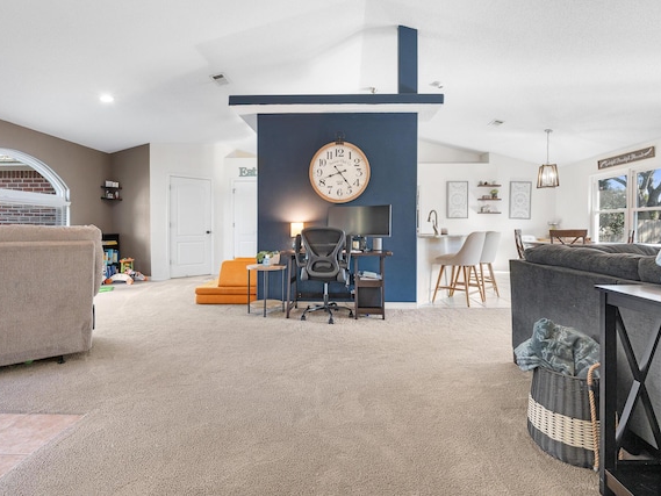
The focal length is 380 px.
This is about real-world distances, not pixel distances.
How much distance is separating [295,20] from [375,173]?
5.85 ft

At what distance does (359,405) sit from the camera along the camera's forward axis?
6.37 feet

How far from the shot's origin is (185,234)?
7.43 m

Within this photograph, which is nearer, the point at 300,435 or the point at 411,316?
the point at 300,435

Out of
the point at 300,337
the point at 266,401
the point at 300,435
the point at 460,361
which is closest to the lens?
the point at 300,435

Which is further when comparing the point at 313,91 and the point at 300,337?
the point at 313,91

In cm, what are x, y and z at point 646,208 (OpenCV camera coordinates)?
(472, -59, 562)

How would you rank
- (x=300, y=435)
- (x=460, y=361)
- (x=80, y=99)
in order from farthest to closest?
(x=80, y=99), (x=460, y=361), (x=300, y=435)

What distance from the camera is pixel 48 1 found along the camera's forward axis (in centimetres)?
315

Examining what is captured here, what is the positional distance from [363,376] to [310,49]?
3.64m

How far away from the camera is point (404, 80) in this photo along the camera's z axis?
4.25 meters

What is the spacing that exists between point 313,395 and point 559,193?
25.6 feet

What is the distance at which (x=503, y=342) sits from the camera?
3.07 m

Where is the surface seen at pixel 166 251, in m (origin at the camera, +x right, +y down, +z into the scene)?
(-3.05, 0.06, 7.19)

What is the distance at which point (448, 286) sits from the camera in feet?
17.0

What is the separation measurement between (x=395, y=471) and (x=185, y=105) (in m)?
5.56

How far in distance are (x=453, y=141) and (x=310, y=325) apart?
584 cm

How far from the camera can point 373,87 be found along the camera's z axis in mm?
5706

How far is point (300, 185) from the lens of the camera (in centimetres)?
463

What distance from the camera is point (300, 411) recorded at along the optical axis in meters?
1.88

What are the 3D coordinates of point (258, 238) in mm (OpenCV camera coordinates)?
(-879, -115, 4702)

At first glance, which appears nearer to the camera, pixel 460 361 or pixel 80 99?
pixel 460 361

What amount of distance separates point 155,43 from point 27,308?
2.84 m
